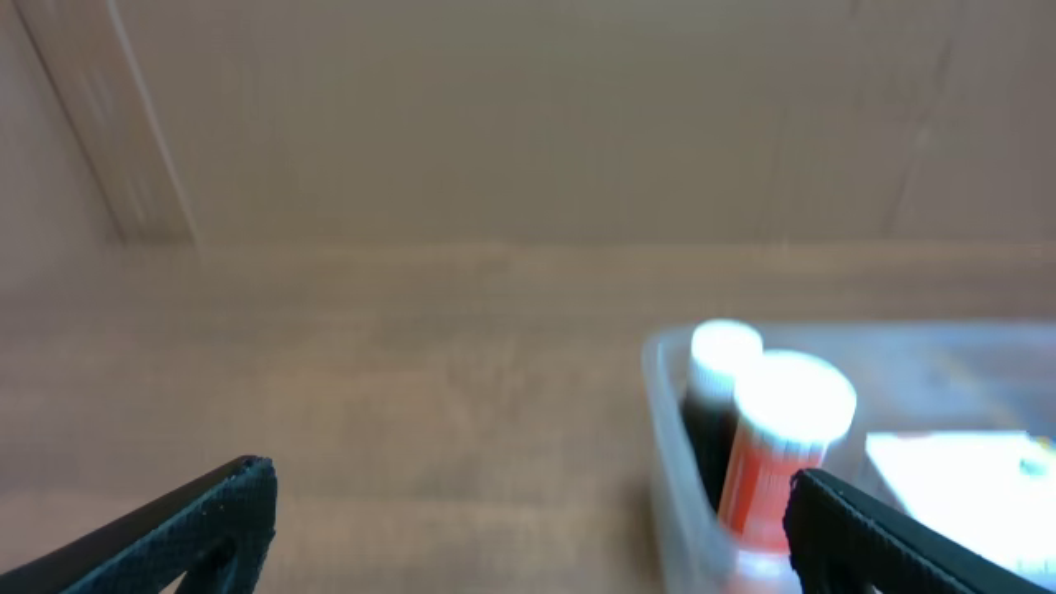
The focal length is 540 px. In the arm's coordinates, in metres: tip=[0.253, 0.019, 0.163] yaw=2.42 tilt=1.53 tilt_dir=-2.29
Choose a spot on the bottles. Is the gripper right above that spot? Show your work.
Bottles: pixel (789, 433)
Spot straight below the gripper: below the picture
Gap right in the picture: about 0.074 m
Gap up in the picture: about 0.049 m
Picture right, in the arm's axes = (cos(yaw), sin(yaw)) = (cos(2.42), sin(2.42)) = (-0.751, 0.661)
Picture up, in the arm's axes = (-sin(yaw), cos(yaw)) = (-0.661, -0.751)
Move = gap right * picture right + gap up * picture up = 0.074 * (-0.751, 0.661) + 0.049 * (-0.661, -0.751) = (-0.088, 0.012) m
Target = tip + move = (0.253, 0.019) + (-0.088, 0.012) = (0.165, 0.031) m
Length of the move = sqrt((-0.088)^2 + 0.012^2) = 0.089 m
Lined up (within 0.02 m)? 0.089 >= 0.02, so no
